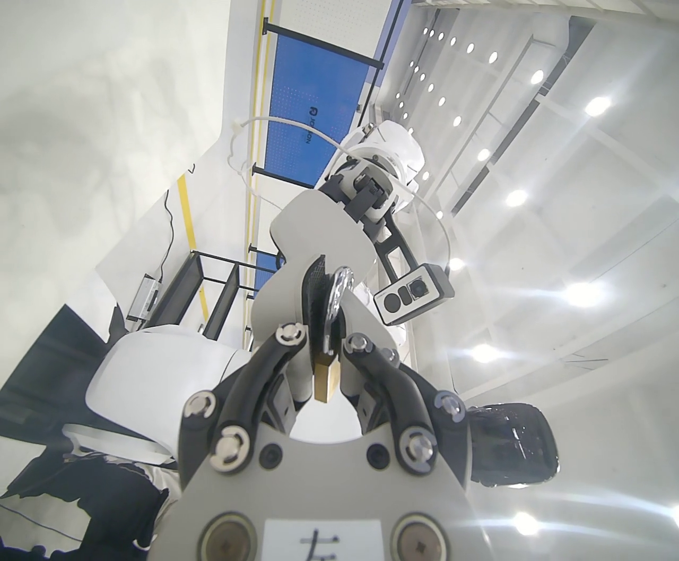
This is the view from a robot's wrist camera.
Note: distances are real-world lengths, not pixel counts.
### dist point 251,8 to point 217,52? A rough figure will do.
Close to 2.4m.

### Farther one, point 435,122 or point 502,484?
point 435,122

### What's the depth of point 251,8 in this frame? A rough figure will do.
It's 1.9m away.

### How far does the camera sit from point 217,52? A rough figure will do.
Roughly 0.4m.

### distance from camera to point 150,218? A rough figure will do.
Close to 1.5m.

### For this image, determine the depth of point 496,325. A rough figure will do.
Point 496,325 sits about 6.9m away.

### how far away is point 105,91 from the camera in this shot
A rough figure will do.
0.2m or so.

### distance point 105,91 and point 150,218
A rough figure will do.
Roughly 1.6m in a straight line.

